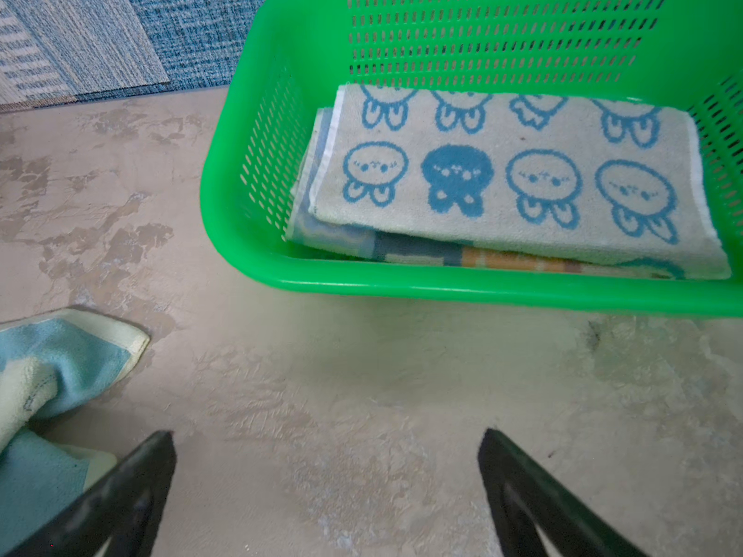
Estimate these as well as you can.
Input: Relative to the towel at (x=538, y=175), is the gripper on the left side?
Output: yes
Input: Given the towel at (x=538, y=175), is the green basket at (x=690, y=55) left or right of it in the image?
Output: right
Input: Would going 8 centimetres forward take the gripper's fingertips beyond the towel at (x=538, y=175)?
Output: no
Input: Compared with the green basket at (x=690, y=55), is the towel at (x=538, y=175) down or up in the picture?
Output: down
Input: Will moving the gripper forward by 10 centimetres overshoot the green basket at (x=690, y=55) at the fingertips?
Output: no
